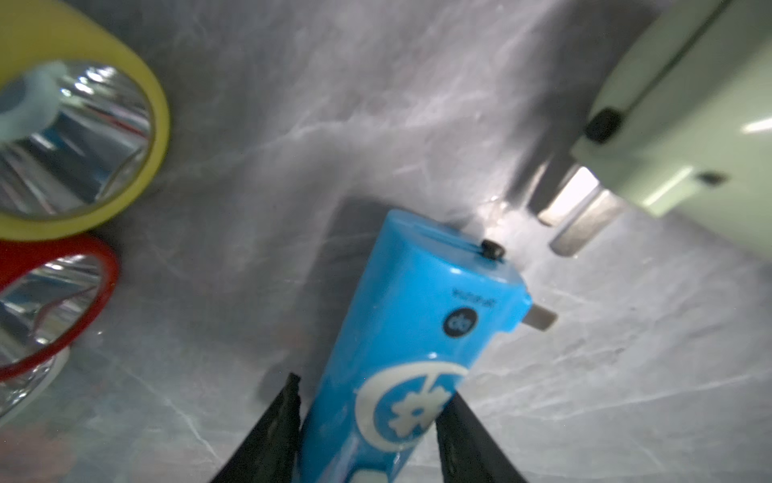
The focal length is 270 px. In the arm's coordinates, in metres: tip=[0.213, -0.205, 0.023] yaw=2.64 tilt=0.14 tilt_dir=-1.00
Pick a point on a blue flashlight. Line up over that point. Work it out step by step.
Blue flashlight: pixel (401, 335)
Spot straight below the gripper: (373, 395)
Gap right in the picture ≈ 0.009 m
Gap up in the picture ≈ 0.042 m
Picture right, in the arm's axes = (cos(yaw), sin(yaw)) = (cos(2.64), sin(2.64)) = (-0.877, 0.481)
Picture up, in the arm's axes = (-sin(yaw), cos(yaw)) = (-0.481, -0.877)
Move = gap right × picture right + gap up × picture up = 0.009 × (-0.877, 0.481) + 0.042 × (-0.481, -0.877) = (-0.028, -0.033) m
Target = tip + move = (0.213, -0.205) + (-0.028, -0.033) = (0.185, -0.238) m
Length of the move = √((-0.028)² + (-0.033)²) = 0.043 m
Lined up already (within 0.02 m)? 0.043 ≥ 0.02, so no
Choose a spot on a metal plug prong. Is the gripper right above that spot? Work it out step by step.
Metal plug prong: pixel (541, 319)
Spot straight below the gripper: (373, 395)
Gap right in the picture ≈ 0.055 m
Gap up in the picture ≈ 0.026 m
Picture right, in the arm's axes = (cos(yaw), sin(yaw)) = (cos(2.64), sin(2.64)) = (-0.877, 0.481)
Picture up, in the arm's axes = (-sin(yaw), cos(yaw)) = (-0.481, -0.877)
Move = gap right × picture right + gap up × picture up = 0.055 × (-0.877, 0.481) + 0.026 × (-0.481, -0.877) = (-0.061, 0.004) m
Target = tip + move = (0.213, -0.205) + (-0.061, 0.004) = (0.152, -0.201) m
Length of the move = √((-0.061)² + 0.004²) = 0.061 m
Lined up (within 0.02 m)? 0.061 ≥ 0.02, so no
